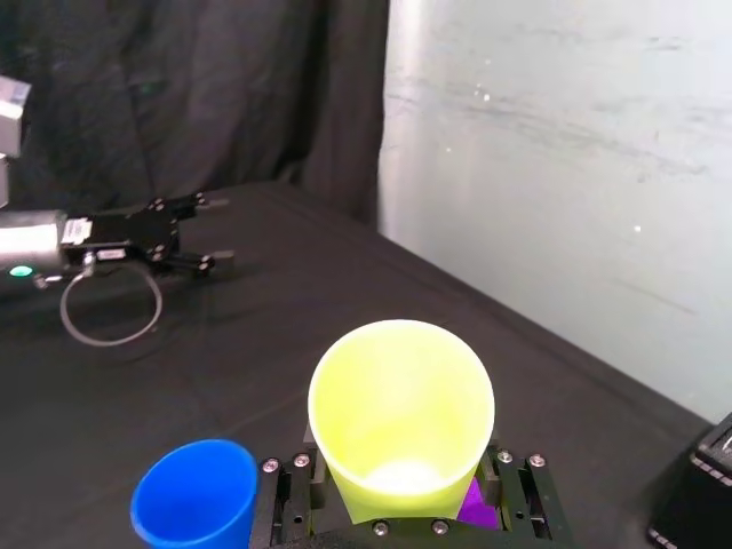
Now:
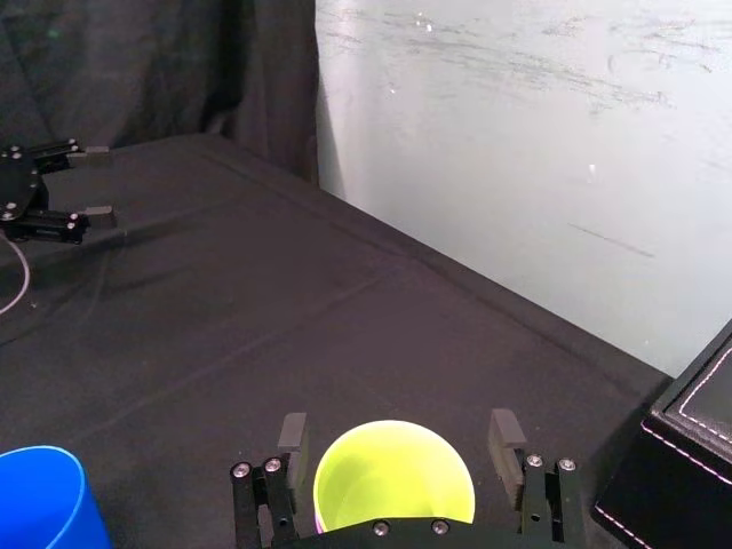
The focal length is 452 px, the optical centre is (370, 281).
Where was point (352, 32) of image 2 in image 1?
[413, 96]
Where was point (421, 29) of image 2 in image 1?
[479, 98]
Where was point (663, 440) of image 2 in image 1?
[710, 471]
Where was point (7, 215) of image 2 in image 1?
[156, 256]
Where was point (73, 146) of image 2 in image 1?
[200, 200]
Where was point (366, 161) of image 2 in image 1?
[419, 210]
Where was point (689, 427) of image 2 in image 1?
[731, 460]
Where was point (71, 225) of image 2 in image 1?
[202, 266]
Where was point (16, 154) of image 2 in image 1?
[159, 206]
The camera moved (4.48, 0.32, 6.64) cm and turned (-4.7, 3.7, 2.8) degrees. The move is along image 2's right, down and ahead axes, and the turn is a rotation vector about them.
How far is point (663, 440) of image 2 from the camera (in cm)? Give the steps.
Same point in image 1: (710, 471)
Lens distortion: small
Without the rotation = (710, 471) rotated by (4.7, -3.7, -2.8) degrees = (665, 407)
Parallax in y = 407 - 440 = -33 px
Pixels from centre = 407 - 281 = 126 px
Depth = (focal length * move down - pixels from centre * move ahead) / parallax = (452 * 0.32 - 126 * 6.64) / (-33) = (144.64 - 836.64) / (-33) = -692 / (-33) = 21.0 cm
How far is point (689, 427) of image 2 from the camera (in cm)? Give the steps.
Same point in image 1: (731, 460)
Lens distortion: small
Without the rotation = (731, 460) rotated by (4.7, -3.7, -2.8) degrees = (684, 395)
Parallax in y = 395 - 427 = -32 px
Pixels from centre = 395 - 281 = 114 px
Depth = (focal length * move down - pixels from centre * move ahead) / parallax = (452 * 0.32 - 114 * 6.64) / (-32) = (144.64 - 756.96) / (-32) = -612.32 / (-32) = 19.1 cm
